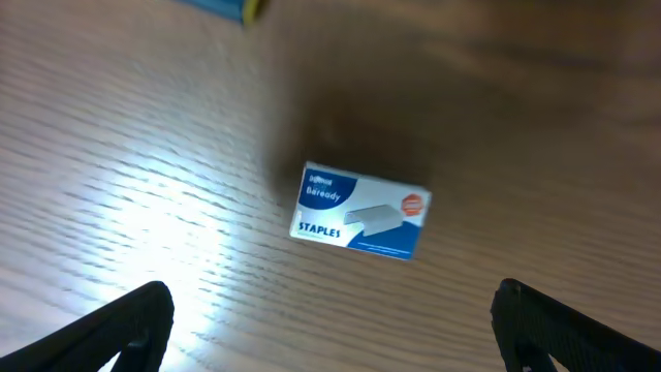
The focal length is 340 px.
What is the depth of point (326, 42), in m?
0.131
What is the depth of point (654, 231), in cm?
16.0
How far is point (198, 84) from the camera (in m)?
0.132
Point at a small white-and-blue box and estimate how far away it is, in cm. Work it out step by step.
Pixel: (362, 212)
Edges: (299, 199), (422, 226)
Span in the image = √((422 - 299)² + (226 - 199)²) = 126 px
Real span ≈ 5.1 cm
Depth = focal length · real span / span in the image = 340 · 5.1 / 126 = 13.8 cm
